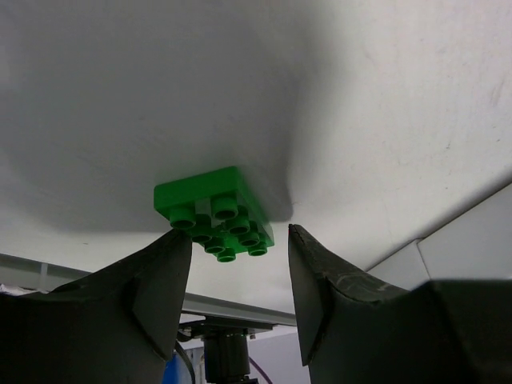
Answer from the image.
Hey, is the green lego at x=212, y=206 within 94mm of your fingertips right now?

Yes.

